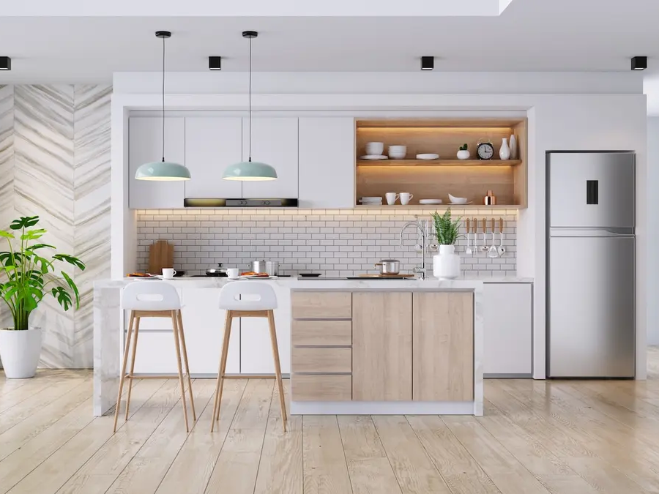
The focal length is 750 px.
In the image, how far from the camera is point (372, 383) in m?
5.00

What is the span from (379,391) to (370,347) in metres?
0.30

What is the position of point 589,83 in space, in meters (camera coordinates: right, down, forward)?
(2.28, -1.44, 6.67)

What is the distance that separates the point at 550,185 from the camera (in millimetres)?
6588

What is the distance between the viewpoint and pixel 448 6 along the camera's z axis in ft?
16.3

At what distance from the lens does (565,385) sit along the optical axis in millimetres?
6285

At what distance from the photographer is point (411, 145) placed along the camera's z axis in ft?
23.6

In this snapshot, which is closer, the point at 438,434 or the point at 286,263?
the point at 438,434

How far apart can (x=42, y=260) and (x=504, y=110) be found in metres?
4.31

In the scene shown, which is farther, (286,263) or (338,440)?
(286,263)

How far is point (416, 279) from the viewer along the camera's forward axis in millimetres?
5396

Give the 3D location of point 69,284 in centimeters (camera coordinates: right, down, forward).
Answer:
(-238, 34, 674)

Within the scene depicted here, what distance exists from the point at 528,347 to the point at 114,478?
408cm

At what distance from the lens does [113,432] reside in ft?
14.7

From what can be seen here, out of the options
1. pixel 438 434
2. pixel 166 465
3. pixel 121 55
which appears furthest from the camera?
pixel 121 55

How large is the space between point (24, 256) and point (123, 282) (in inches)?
78.8

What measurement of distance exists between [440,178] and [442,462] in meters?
3.75

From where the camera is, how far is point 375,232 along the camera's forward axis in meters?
7.18

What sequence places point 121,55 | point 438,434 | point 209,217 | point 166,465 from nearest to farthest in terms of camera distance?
point 166,465 → point 438,434 → point 121,55 → point 209,217

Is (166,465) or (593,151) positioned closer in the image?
(166,465)

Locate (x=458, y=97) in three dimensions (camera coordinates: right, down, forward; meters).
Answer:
(1.12, -1.30, 6.55)

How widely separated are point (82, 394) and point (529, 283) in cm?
383

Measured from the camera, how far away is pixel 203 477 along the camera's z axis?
3629mm
